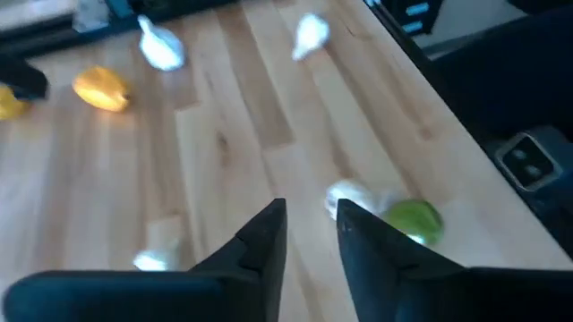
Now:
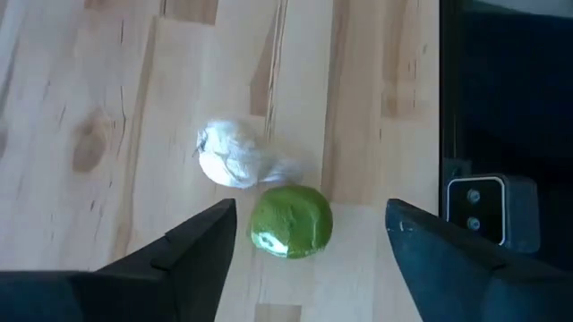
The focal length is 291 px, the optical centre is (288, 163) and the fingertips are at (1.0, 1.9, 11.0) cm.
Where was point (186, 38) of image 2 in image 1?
[284, 155]
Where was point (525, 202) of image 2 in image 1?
[556, 139]
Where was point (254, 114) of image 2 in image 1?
[347, 177]
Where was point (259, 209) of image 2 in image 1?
[391, 222]
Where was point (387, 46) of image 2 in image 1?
[401, 104]
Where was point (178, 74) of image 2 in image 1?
[290, 176]
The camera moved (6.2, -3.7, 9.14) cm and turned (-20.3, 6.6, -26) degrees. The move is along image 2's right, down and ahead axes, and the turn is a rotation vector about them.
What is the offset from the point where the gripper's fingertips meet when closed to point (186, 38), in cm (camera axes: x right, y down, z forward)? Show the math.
Same point in image 1: (284, 155)
Lens distortion: small
With the camera's turn undone = (284, 155) rotated by (20.3, -6.6, 26) degrees = (278, 40)
Disparity in x = 278 - 186 = 92 px
Pixels from centre = 278 - 288 = -10 px
Depth = (focal length * move right - pixels from centre * move ahead) / disparity = (291 * 6.2 - (-10) * 9.14) / 92 = (1804.2 - (-91.4)) / 92 = 1895.6 / 92 = 20.6 cm
Right of the camera = (x - centre x) * depth / focal length = (186 - 288) * 20.6 / 291 = -7.2 cm
Down from the camera = (y - centre y) * depth / focal length = (38 - 163) * 20.6 / 291 = -8.8 cm
From the fingertips = (right, down, depth) - fingertips = (-7.2, -8.8, 20.6) - (1.0, 1.9, 11.0) = (-8.2, -10.7, 9.6) cm
Between the fingers? no
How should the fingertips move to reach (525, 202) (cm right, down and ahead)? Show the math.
Same point in image 1: (556, 139)
Lens distortion: small
With the camera's turn undone = (556, 139) rotated by (20.3, -6.6, 26) degrees = (512, 149)
Disparity in y = 149 - 202 = -53 px
Pixels from centre = 149 - 163 = -14 px
Depth = (focal length * move down - pixels from centre * move ahead) / disparity = (291 * (-3.7) - (-14) * 9.14) / (-53) = (-1076.7 - (-127.96)) / (-53) = -948.74 / (-53) = 17.9 cm
Right of the camera: about 14.8 cm
Down from the camera: about 2.5 cm
From the fingertips = (right, down, depth) - fingertips = (14.8, 2.5, 17.9) - (1.0, 1.9, 11.0) = (13.8, 0.6, 6.9) cm
Between the fingers? no
